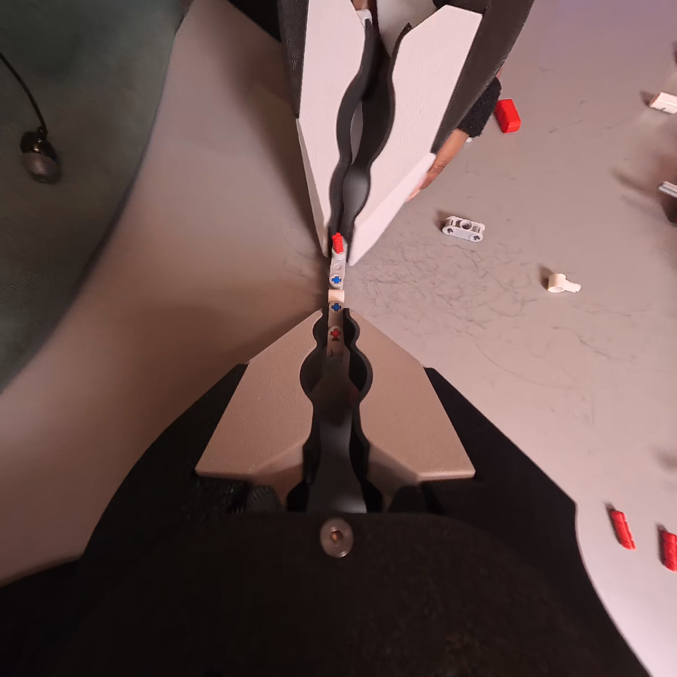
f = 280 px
<question>How far is the assembly located at 337,273 from me, looking through this camera, in centimetres?</question>
<answer>15.1</answer>
<question>How far is the grey connector located at 463,229 from me, looking through this camera, in centimetres?</question>
<answer>16.4</answer>
<question>How far is the red brick located at 507,115 from me, looking through this camera, in centimetres?</question>
<answer>18.3</answer>
<question>How far is the spot at pixel 26,199 from me, looking through this camera, in centimetres?</question>
<answer>13.5</answer>
<question>How far is the spot at pixel 268,319 from me, looking through this camera, in centimetres?</question>
<answer>15.9</answer>
<question>How far is the grey table located at 476,366 from me, looking through this camera, in centimetres?</question>
<answer>15.4</answer>
<question>depth of the spot at pixel 254,435
In centimetres, please.</question>
<answer>7.2</answer>
